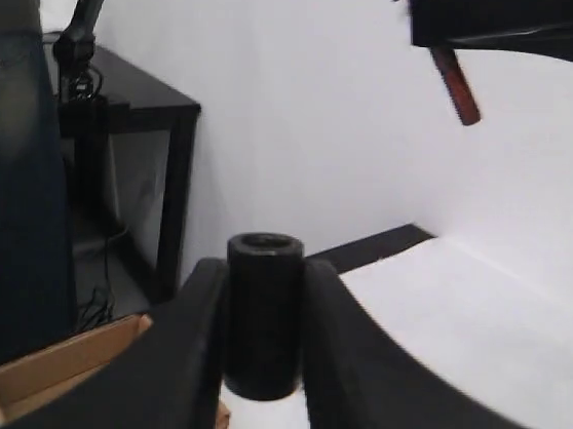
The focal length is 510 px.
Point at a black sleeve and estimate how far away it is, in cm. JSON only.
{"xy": [264, 332], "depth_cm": 10.8}
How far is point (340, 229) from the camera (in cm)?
106.4
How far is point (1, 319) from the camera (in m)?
1.078
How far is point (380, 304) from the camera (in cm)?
66.7
